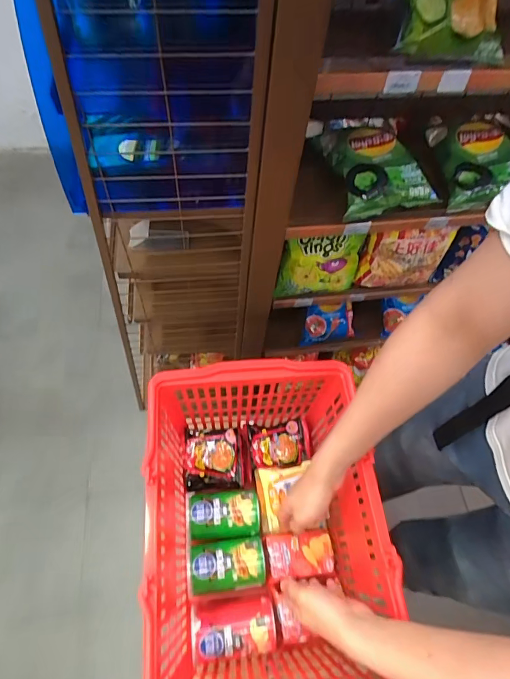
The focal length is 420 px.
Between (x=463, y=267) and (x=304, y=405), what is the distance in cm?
37.5

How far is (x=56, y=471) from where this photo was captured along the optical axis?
1323mm

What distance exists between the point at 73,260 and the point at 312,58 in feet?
4.218

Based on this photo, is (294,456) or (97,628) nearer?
(294,456)

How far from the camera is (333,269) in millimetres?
853

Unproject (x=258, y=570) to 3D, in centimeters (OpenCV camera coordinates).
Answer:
(0.4, 33.4, 60.0)

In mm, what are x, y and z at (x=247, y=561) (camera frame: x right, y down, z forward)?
(-11, 324, 606)

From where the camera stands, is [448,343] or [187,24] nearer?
[187,24]

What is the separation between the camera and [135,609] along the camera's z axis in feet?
3.781

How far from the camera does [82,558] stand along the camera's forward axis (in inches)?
48.40

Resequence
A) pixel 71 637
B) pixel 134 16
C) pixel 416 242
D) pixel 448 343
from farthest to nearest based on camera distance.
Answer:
1. pixel 71 637
2. pixel 416 242
3. pixel 448 343
4. pixel 134 16

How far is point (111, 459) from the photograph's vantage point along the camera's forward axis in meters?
1.374

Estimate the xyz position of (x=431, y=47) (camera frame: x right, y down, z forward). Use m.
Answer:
(0.243, -0.403, 0.573)

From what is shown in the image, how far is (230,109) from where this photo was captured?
1.433 ft

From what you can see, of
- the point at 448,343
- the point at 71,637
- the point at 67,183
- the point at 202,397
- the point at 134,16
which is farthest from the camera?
the point at 71,637

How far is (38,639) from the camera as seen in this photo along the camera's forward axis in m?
1.122

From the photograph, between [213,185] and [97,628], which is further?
[97,628]

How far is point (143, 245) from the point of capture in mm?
626

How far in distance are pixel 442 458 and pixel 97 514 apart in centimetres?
105.9

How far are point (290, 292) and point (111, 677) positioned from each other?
1099 millimetres

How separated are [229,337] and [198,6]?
0.680m

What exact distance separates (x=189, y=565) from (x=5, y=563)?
924 millimetres

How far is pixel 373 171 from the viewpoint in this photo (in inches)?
27.43
